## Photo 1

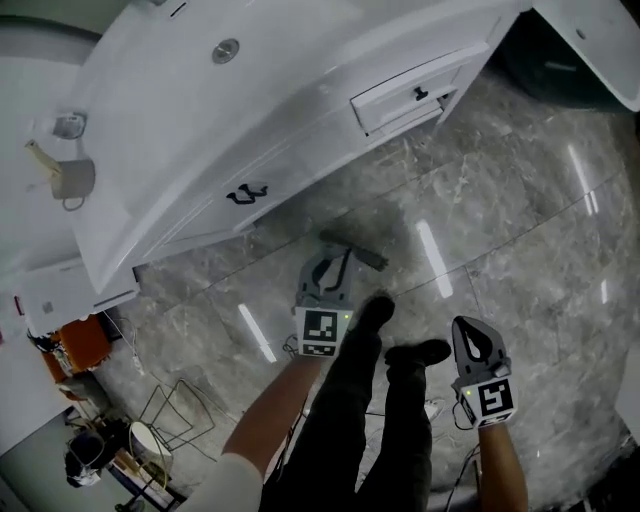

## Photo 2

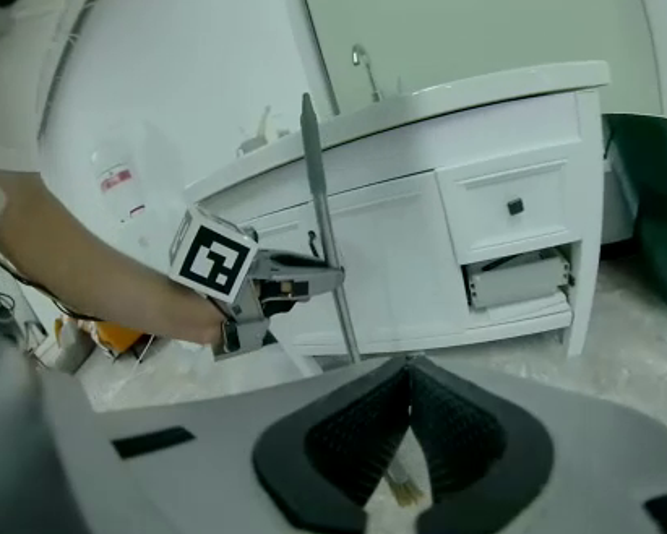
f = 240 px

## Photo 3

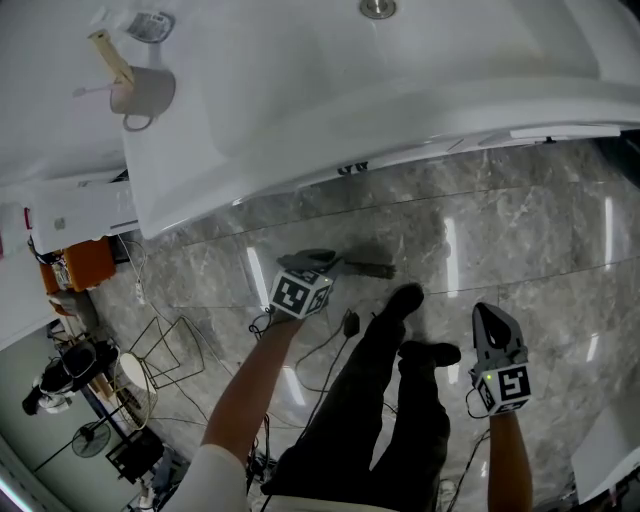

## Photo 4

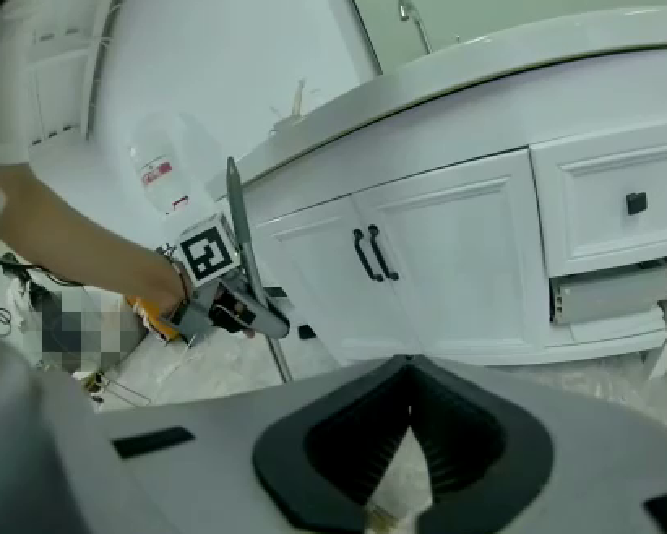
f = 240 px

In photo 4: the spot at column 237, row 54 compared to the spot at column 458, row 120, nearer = the spot at column 458, row 120
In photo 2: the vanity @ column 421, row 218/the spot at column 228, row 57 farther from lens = the spot at column 228, row 57
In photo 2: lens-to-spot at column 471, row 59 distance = 25.4 inches
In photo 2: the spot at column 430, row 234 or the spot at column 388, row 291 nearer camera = the spot at column 430, row 234
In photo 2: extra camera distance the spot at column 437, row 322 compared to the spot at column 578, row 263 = 9.2 inches
